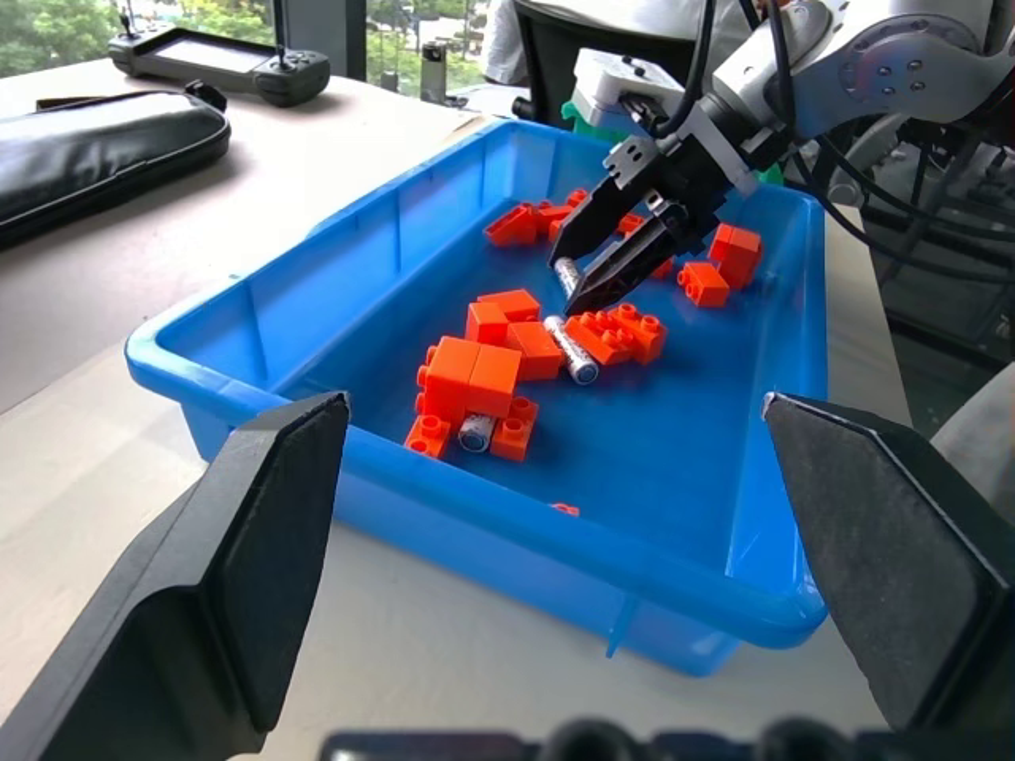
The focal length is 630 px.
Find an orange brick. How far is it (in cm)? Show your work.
Location: (527, 336)
Edge pixels: (523, 322), (546, 380)
Span in the image = sqrt((546 - 523)^2 + (380 - 322)^2) = 62 px
Real span: about 3.2 cm
Depth = focal length * real span / span in the image = 630 * 3.2 / 62 = 32.5 cm
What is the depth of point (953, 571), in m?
0.06
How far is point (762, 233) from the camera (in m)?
0.43
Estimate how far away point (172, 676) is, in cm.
6.0
